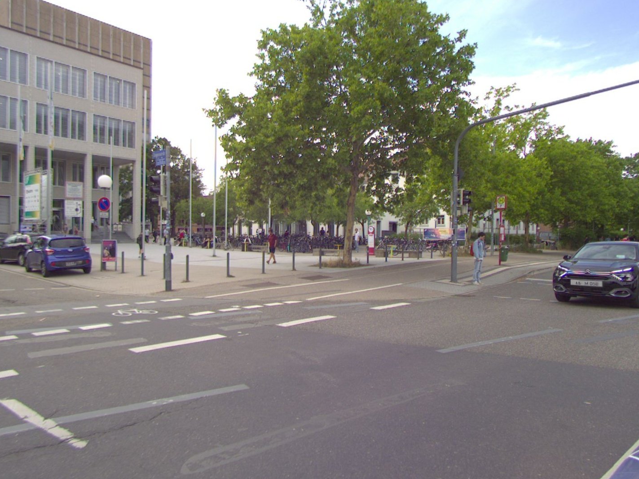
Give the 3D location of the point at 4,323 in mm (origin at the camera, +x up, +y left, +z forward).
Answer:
(-1366, 5328, 7161)

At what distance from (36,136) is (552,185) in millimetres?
46052

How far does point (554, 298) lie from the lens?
40.0 feet

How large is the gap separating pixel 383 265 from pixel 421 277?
2.91m

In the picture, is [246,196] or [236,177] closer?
[246,196]

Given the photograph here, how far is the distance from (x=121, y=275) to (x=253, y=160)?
6.35 meters

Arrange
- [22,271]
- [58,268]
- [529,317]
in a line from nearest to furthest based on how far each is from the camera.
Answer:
[529,317] < [58,268] < [22,271]

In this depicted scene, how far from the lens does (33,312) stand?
8193mm

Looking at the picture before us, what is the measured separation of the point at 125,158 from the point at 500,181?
37813 millimetres

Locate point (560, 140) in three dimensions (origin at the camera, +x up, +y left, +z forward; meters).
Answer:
(8.51, -21.41, 41.54)

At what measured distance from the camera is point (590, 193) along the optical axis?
3854 cm

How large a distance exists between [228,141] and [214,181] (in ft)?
45.0

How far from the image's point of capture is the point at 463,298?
12.2 meters

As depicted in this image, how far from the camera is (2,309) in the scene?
8.60 metres

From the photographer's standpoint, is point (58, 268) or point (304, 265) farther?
point (304, 265)

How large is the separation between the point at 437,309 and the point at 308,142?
9.38 meters

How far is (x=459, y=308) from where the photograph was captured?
1021cm

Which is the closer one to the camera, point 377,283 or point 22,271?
point 377,283

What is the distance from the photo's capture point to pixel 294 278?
15016mm

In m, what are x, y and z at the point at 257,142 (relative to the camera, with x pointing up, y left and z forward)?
(3.27, 2.15, 15.42)

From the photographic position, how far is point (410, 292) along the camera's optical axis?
13.2 meters

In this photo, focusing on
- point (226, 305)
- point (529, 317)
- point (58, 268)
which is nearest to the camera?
point (529, 317)

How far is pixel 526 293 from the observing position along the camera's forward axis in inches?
528
